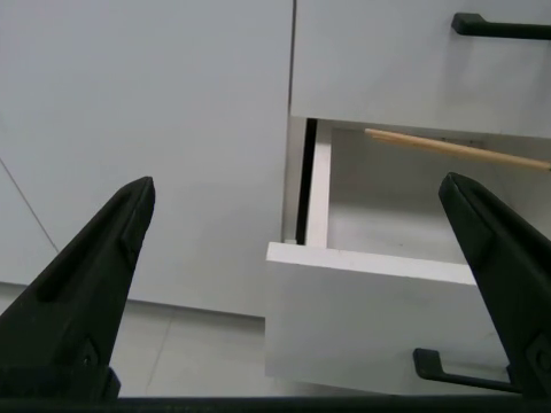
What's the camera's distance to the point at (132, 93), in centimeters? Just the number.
41
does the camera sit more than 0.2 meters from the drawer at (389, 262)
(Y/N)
Y.
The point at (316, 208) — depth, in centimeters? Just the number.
37
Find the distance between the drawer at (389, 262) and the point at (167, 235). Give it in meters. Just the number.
0.38
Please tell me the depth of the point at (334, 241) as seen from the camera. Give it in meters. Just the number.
0.52
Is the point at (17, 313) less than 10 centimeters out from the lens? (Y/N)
Y.
